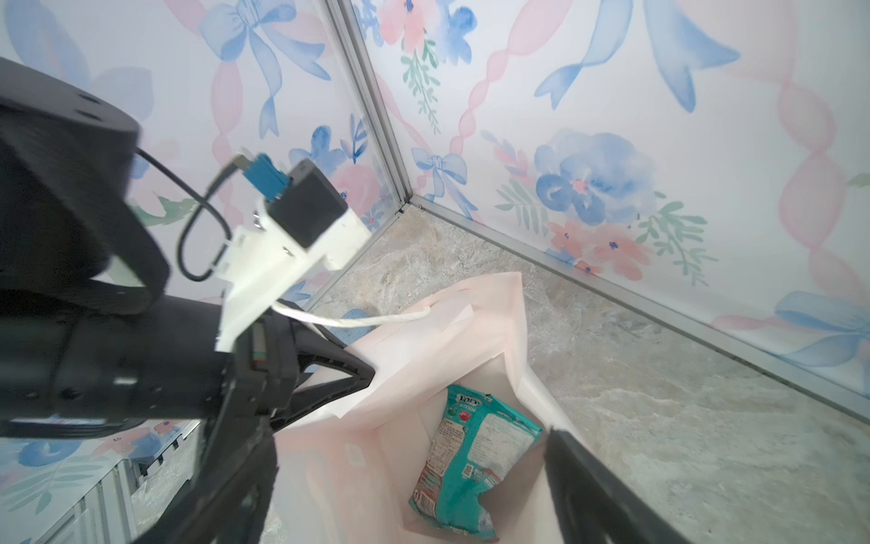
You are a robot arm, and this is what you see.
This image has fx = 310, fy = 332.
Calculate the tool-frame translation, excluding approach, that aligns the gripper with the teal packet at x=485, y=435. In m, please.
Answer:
You'd move 0.084 metres to the right and 0.216 metres down.
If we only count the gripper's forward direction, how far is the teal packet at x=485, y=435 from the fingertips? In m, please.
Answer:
0.164 metres.
